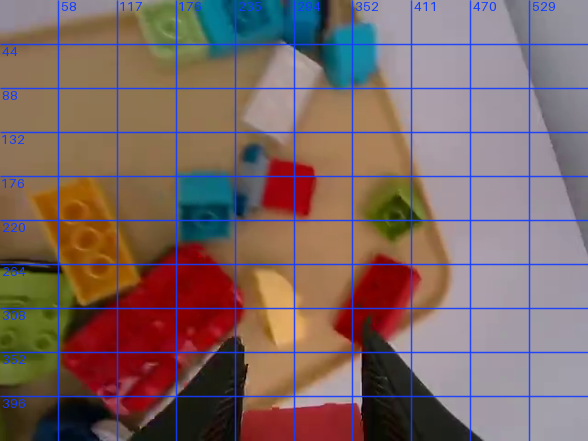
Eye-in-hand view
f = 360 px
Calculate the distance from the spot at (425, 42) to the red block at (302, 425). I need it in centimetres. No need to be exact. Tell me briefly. About 32 cm apart.
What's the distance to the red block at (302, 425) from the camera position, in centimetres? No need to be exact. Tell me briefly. Roughly 9 cm.
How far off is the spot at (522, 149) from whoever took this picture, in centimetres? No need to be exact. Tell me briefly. Looks like 33 cm.
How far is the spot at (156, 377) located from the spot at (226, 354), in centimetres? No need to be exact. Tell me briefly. Best guess: 15 cm.
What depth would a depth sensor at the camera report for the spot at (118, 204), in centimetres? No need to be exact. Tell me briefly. 22 cm, roughly.
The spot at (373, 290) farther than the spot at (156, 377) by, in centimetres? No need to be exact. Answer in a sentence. It's 5 cm farther away.
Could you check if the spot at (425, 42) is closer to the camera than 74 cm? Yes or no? yes
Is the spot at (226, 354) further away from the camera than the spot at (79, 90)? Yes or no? no
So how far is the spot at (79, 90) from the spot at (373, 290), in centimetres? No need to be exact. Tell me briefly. Best guess: 23 cm.
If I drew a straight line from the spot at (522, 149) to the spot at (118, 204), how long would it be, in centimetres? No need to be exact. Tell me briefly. Roughly 34 cm.
